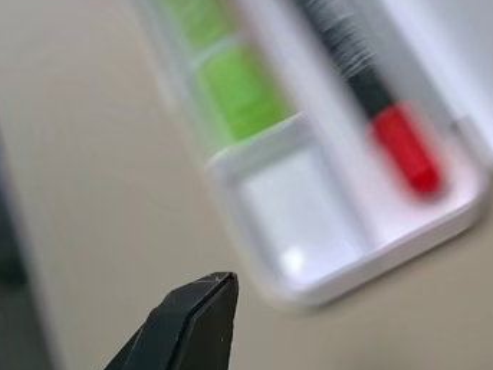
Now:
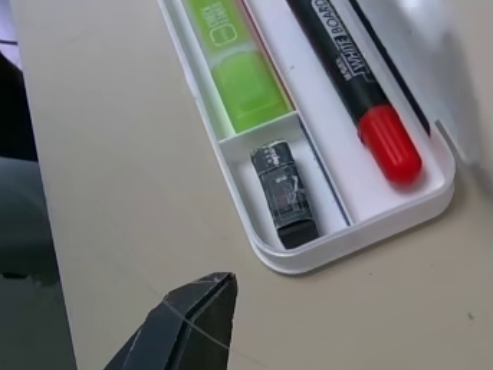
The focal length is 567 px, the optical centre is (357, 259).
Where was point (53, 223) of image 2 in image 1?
[33, 259]
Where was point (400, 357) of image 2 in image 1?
out of view
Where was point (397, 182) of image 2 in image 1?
[417, 193]
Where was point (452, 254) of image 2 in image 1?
[487, 275]
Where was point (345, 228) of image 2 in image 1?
[361, 252]
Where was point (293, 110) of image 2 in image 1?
[297, 112]
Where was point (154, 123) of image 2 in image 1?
[137, 133]
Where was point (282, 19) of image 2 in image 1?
out of view
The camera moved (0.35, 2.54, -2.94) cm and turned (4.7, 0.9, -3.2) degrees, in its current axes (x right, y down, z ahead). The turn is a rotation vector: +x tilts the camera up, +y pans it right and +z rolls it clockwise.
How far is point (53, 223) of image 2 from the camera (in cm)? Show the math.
Match in image 1: (33, 259)
Lens distortion: small
Corrected for the turn = (33, 259) rotated by (-4.7, -0.9, 3.2) degrees = (20, 287)
Shift in y = 287 - 223 = 64 px
Pixels from centre = 287 - 259 = 28 px
Depth = (focal length * move down - pixels from centre * move ahead) / shift = (567 * 2.54 - 28 * (-2.94)) / 64 = (1440.18 - (-82.32)) / 64 = 1522.5 / 64 = 23.8 cm
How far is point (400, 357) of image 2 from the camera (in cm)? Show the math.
Match in image 1: out of view, so can't triangulate
Depth ~ 20.5 cm
